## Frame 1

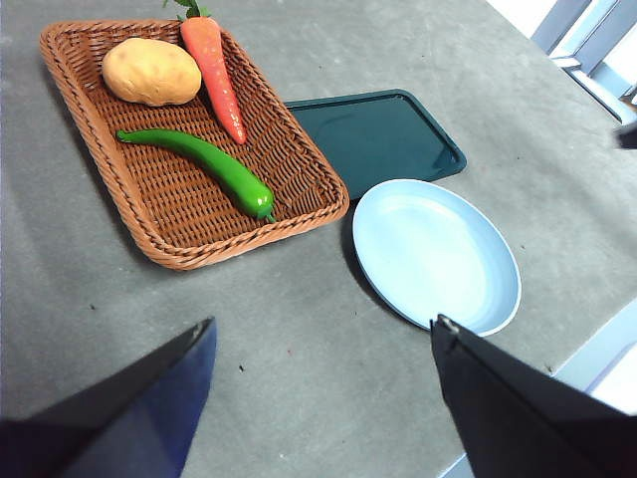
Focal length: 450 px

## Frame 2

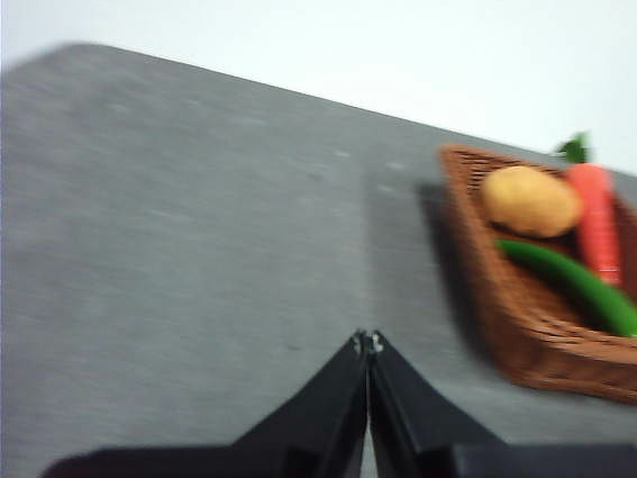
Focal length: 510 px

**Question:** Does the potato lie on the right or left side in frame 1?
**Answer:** left

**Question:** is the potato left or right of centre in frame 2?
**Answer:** right

